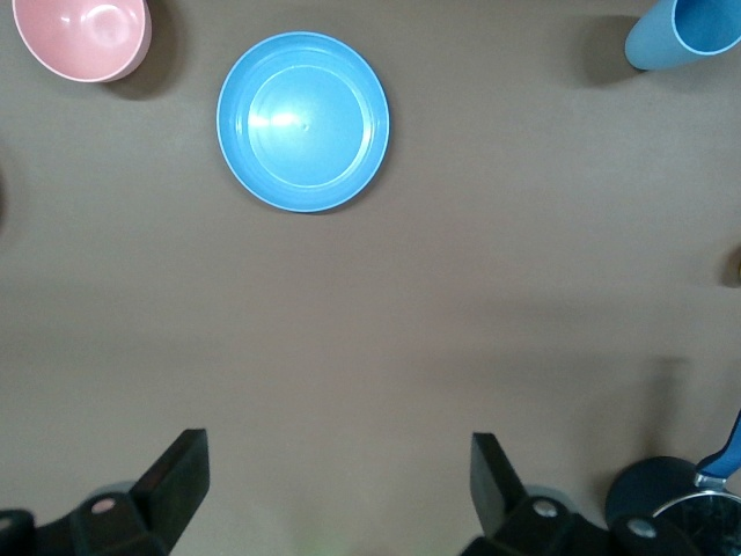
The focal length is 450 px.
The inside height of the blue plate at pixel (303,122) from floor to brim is 15 mm.
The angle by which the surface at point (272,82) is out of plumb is 81 deg.
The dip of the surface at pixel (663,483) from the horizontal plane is 83 deg.
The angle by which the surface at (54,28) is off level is 46 deg.
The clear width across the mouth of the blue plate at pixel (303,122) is 186 mm.
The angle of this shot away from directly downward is 11 deg.
